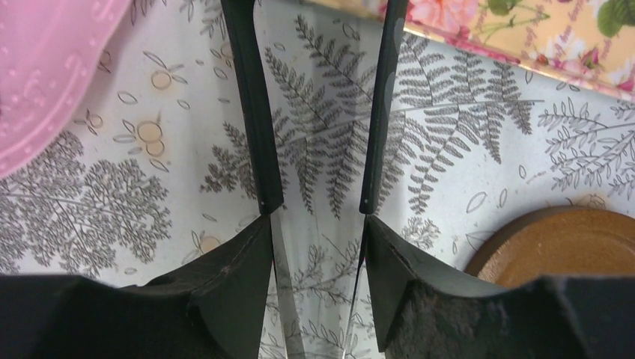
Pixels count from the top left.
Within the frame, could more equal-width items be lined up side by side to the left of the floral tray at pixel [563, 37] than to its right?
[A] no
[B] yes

[B]

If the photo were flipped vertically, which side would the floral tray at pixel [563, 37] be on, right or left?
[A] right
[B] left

[A]

